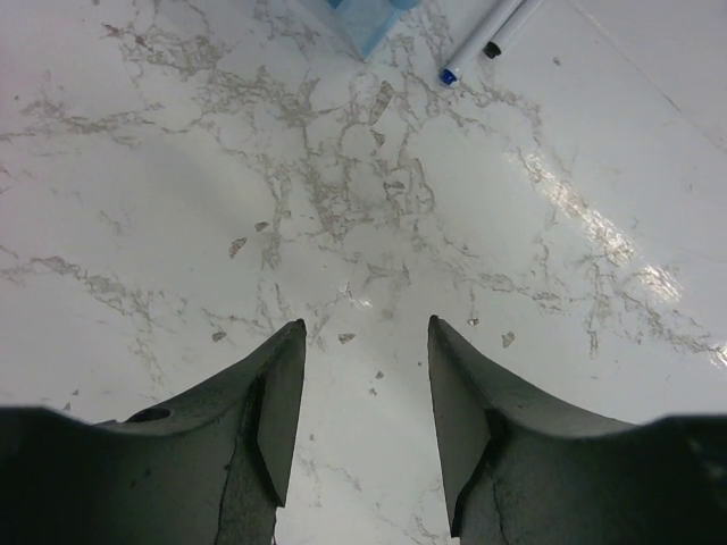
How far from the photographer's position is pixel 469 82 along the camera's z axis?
26.4 centimetres

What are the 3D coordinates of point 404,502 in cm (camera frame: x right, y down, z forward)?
(2.4, 15.8, 30.7)

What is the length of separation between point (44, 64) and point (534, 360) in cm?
36.4

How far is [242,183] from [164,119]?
0.063 meters

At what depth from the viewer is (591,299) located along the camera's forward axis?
0.279 m

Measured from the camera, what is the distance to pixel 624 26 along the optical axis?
255 mm

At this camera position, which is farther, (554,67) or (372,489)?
(372,489)

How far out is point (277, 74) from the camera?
27.0 cm

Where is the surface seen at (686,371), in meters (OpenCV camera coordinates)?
(0.203, 0.062, 0.282)

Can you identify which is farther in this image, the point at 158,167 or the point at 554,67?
the point at 158,167

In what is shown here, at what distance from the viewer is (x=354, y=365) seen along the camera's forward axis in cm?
29.5

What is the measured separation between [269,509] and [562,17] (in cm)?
28.9

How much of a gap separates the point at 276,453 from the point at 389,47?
0.241 metres

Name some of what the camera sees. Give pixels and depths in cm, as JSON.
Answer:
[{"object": "bare table", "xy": [170, 170], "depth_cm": 28.3}]

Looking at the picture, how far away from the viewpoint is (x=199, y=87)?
274 millimetres

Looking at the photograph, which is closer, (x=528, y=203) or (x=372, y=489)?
(x=528, y=203)

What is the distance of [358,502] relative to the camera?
30.9cm

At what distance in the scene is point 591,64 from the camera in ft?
0.848
